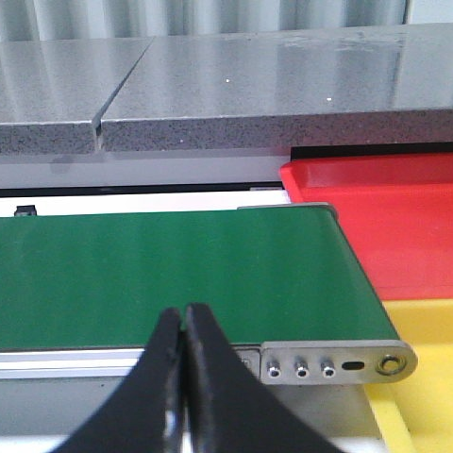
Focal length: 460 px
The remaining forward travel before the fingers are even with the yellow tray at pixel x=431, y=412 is 129 mm.
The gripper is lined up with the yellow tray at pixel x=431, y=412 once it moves 149 mm right and 142 mm down.
